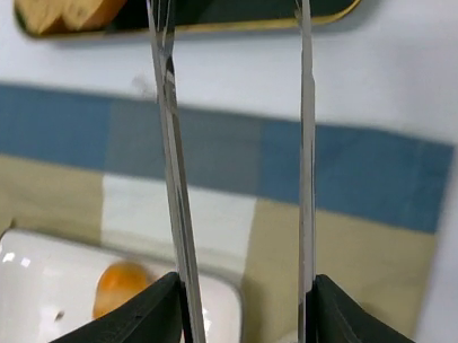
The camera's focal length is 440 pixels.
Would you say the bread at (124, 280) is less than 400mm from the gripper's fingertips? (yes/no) yes
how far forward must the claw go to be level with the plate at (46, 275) Close to 147mm.
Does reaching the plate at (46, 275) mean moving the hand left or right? Pretty sure it's left.
